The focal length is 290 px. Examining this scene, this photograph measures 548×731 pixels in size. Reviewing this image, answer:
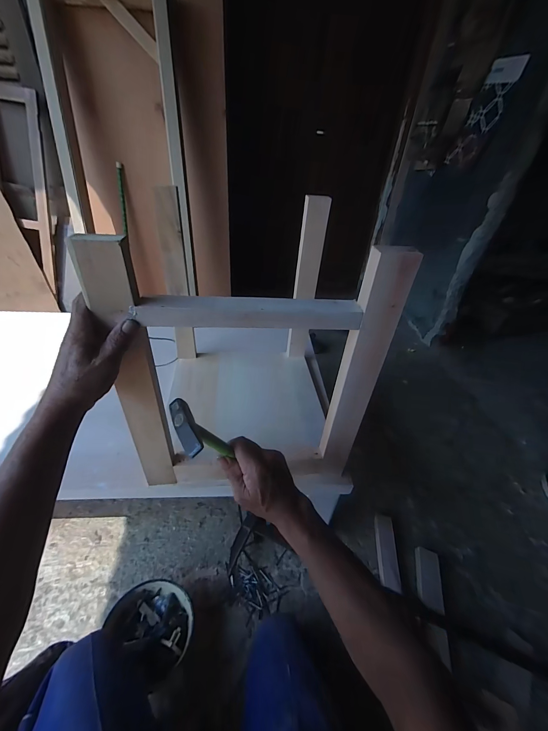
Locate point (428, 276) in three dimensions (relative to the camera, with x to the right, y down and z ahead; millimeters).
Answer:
(904, -522, 1705)

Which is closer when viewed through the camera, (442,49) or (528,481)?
(528,481)

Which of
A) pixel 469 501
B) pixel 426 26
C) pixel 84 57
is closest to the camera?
pixel 469 501

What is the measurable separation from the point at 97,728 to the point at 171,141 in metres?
1.629

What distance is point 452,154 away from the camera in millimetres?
1445

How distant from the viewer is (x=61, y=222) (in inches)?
65.00

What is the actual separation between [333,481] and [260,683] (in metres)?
0.368

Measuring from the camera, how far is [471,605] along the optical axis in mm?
775

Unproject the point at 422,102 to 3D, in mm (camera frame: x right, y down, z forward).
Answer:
(817, -1442, 1594)

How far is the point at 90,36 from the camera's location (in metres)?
1.143

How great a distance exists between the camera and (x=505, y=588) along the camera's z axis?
2.601 ft

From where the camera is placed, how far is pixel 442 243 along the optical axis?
156.5 centimetres

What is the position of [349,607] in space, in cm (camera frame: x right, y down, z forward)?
(8.7, 28.0, 33.6)

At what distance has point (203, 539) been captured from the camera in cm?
83.8

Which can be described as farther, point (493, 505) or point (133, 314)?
point (493, 505)

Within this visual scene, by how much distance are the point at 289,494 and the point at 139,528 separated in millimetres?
668

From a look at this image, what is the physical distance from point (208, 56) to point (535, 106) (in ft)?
4.253

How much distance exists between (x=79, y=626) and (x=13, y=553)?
64.4 cm

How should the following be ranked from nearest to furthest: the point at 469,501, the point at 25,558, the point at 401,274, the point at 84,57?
the point at 25,558, the point at 401,274, the point at 469,501, the point at 84,57

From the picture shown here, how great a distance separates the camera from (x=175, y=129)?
1173mm

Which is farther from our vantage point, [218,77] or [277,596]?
[218,77]

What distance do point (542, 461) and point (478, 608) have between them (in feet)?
1.958

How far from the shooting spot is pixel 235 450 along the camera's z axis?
15.31 inches
